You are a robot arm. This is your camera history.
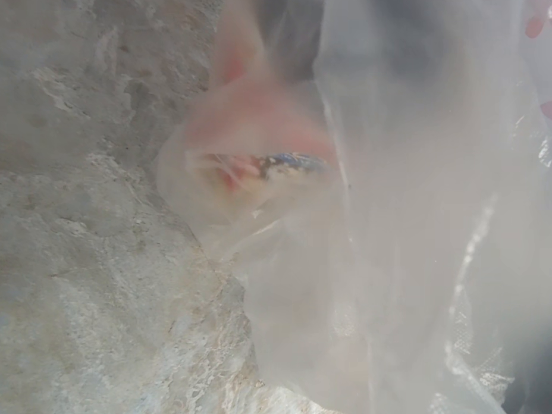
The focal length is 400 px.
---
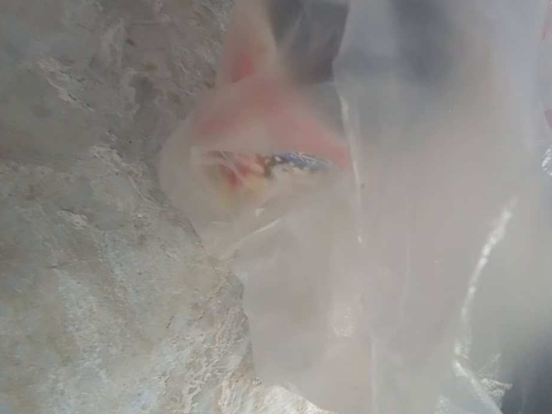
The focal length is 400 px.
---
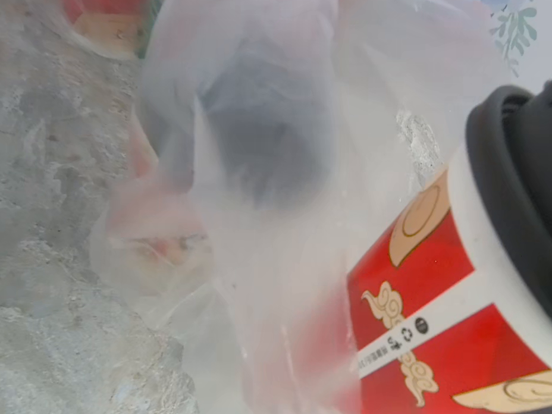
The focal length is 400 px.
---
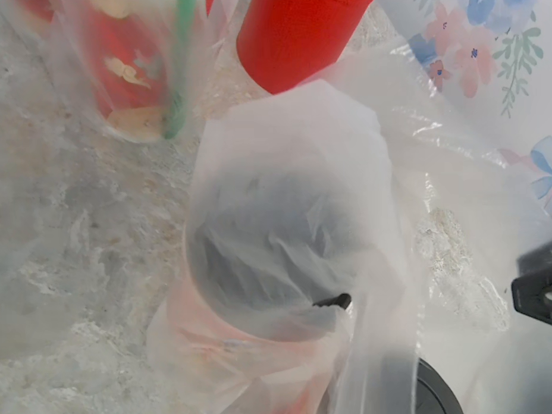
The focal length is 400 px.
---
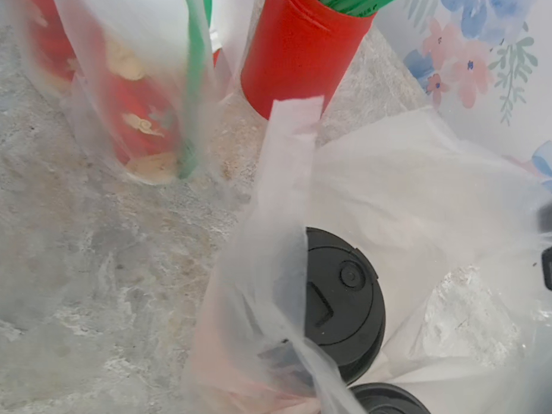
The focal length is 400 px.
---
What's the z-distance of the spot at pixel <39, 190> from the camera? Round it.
Its depth is about 39 cm.
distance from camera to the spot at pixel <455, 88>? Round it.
65 cm, roughly.
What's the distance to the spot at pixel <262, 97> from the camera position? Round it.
I'd say 48 cm.
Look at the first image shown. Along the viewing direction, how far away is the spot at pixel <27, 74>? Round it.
Its depth is about 28 cm.
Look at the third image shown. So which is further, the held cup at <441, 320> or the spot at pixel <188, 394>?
The spot at pixel <188, 394> is further.
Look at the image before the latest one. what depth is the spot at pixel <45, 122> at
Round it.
The camera is 38 cm from the spot at pixel <45, 122>.
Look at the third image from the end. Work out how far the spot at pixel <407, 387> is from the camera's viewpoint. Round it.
The depth is 11 cm.
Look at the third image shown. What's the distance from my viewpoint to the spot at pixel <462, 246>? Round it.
Its depth is about 9 cm.
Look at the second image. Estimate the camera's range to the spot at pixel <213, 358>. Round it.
It's 27 cm away.
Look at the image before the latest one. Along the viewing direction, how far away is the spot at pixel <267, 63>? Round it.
It's roughly 46 cm from the lens.
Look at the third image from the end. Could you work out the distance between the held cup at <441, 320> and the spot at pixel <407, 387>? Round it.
Roughly 3 cm.
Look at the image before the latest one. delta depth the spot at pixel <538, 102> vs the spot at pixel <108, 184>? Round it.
That's about 17 cm.
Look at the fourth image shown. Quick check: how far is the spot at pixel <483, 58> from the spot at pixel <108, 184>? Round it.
Straight line: 54 cm.
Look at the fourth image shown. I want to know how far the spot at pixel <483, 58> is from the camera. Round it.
It's 59 cm away.
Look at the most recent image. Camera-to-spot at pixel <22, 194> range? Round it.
38 cm or so.
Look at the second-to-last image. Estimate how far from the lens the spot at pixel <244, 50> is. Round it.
Somewhere near 47 cm.
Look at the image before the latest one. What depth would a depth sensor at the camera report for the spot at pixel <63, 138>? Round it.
Depth: 38 cm.
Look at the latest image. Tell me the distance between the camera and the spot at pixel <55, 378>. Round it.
Roughly 32 cm from the viewpoint.
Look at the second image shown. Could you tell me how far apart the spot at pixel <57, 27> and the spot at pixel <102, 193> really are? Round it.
Somewhere around 10 cm.
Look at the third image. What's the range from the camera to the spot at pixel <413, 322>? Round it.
10 cm.
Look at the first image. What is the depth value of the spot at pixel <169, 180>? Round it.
About 29 cm.
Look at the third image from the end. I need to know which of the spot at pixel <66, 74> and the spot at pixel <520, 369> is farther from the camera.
It would be the spot at pixel <66, 74>.
